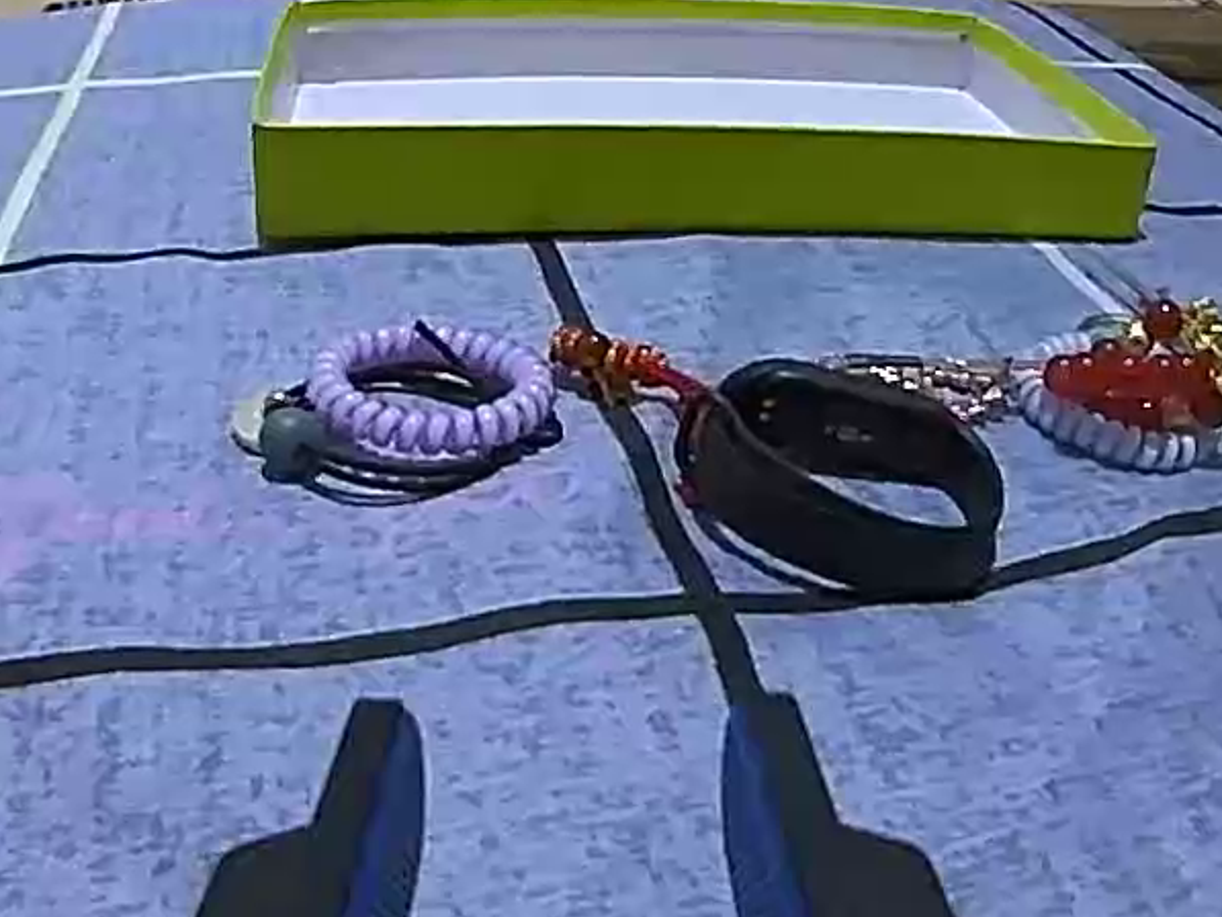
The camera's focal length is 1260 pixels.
To push the black wristband aside, should the gripper travel along the right or left part of the frame? Right.
If the goal is to get the blue cloth located at x=1202, y=772 farther from the photo's vertical midline, should I tap its right or left side? Left.
